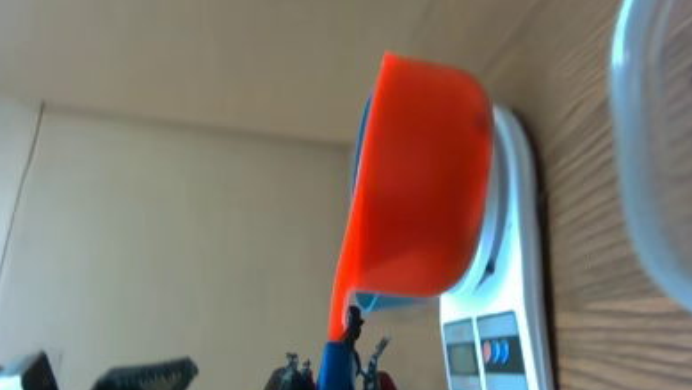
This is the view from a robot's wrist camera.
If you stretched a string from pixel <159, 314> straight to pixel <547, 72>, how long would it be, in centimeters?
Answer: 97.2 centimeters
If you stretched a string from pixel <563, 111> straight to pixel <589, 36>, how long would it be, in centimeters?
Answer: 4.8 centimeters
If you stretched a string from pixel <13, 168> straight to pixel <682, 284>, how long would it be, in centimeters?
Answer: 124.7 centimeters
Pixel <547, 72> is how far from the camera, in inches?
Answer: 15.5 inches
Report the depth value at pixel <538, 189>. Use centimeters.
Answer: 38.9 centimeters
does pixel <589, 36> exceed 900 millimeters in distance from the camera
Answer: Nope
